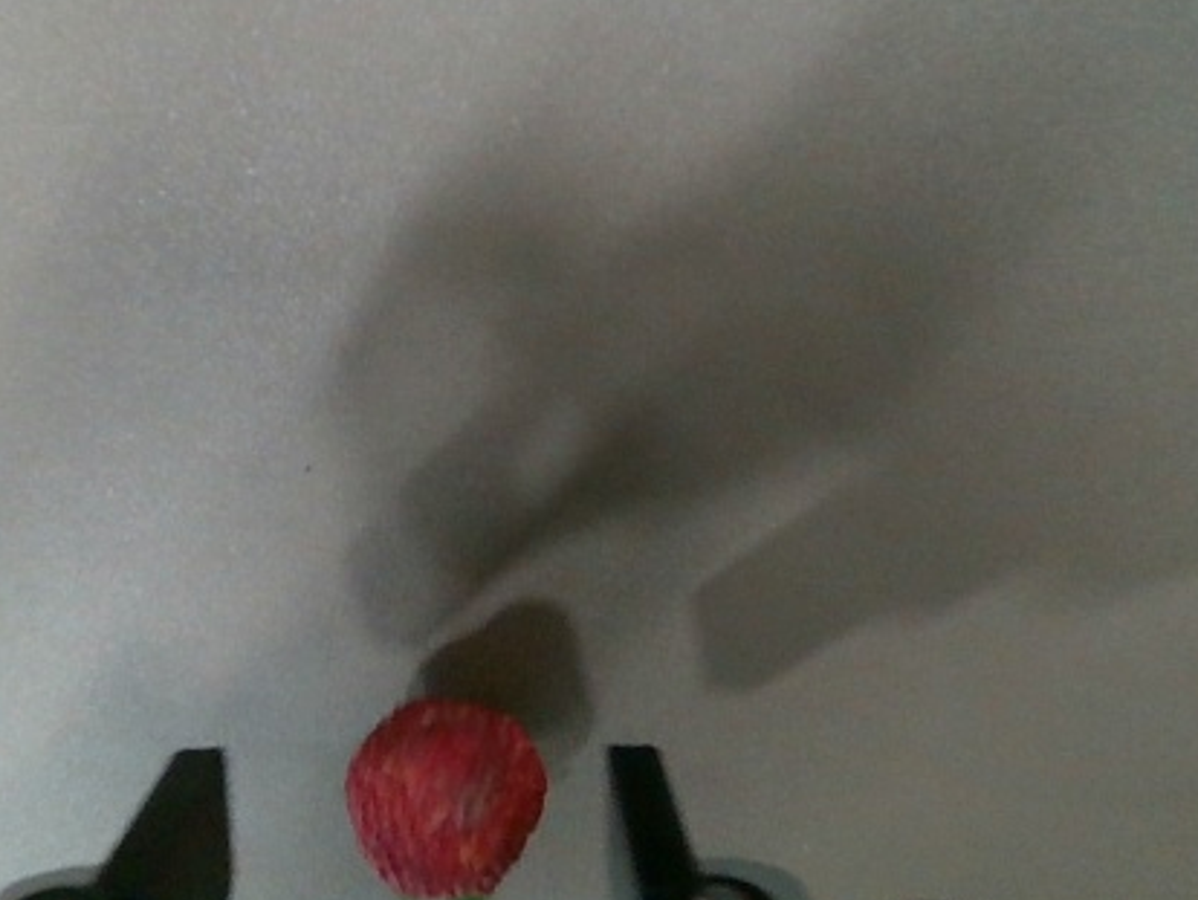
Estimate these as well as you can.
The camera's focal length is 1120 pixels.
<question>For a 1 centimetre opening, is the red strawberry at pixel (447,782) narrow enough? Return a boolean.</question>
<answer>false</answer>
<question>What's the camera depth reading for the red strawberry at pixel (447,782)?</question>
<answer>about 15.4 centimetres</answer>
